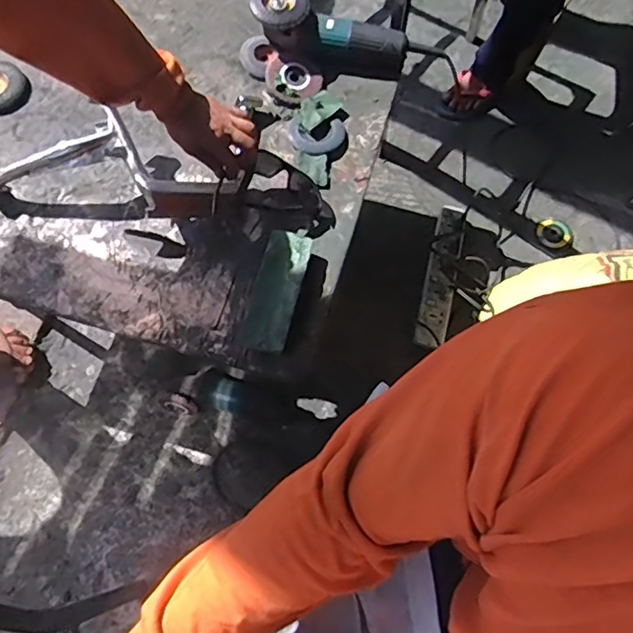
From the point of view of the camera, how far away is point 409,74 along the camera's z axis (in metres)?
1.527

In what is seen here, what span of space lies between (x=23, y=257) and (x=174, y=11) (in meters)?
0.529

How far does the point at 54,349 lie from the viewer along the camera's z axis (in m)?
1.200

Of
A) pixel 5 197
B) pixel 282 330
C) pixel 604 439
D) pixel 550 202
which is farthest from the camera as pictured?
pixel 550 202

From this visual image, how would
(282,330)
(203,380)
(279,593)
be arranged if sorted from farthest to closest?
(203,380), (282,330), (279,593)

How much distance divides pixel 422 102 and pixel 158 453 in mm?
1101

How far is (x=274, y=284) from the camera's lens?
803mm

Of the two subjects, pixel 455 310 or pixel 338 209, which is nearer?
pixel 338 209

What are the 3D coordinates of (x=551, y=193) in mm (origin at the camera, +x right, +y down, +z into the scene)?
(583, -307, 1370)

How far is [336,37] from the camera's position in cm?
94.9

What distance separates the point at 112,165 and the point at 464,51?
1.121 metres

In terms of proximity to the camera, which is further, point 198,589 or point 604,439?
point 198,589

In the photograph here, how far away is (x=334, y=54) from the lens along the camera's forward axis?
96.2 centimetres

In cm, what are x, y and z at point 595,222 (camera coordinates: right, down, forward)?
(66.7, -22.4, 132.1)

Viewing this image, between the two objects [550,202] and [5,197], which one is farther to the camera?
[550,202]

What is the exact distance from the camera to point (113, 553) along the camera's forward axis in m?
1.037

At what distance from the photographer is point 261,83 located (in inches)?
37.84

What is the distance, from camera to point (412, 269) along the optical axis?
1.242m

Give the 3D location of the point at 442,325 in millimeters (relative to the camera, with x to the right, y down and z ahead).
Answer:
(268, 20, 1178)

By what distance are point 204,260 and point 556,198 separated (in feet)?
3.077

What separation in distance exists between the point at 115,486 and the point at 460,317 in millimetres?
780

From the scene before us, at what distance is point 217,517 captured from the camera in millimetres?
1072

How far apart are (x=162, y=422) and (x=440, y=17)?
4.556 feet
